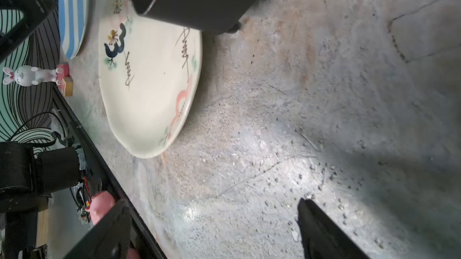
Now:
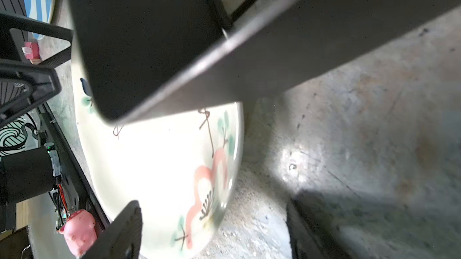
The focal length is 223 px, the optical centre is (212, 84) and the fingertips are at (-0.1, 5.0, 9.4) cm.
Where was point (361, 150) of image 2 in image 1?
[283, 65]
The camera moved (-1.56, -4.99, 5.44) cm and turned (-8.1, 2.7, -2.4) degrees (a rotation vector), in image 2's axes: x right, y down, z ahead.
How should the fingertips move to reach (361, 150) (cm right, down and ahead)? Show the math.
Same point in image 1: (283, 65)
Lens distortion: small
Without the rotation = (283, 65) rotated by (8.1, -2.7, 2.4) degrees = (274, 36)
Disparity in y = 36 - 150 = -114 px
Pixels from centre = 36 - 84 = -48 px
Depth = (focal length · move down - pixels from centre · move ahead) / disparity = (223 · (-4.99) - (-48) · 5.44) / (-114) = (-1112.77 - (-261.12)) / (-114) = -851.65 / (-114) = 7.5 cm
Right of the camera = (x - centre x) · depth / focal length = (361 - 212) · 7.5 / 223 = 5.0 cm
Down from the camera = (y - centre y) · depth / focal length = (150 - 84) · 7.5 / 223 = 2.2 cm
From the fingertips = (right, down, depth) - fingertips = (5.0, 2.2, 7.5) - (-0.1, 5.0, 9.4) = (5.1, -2.8, -1.9) cm
Would the fingertips close on that exact spot? no
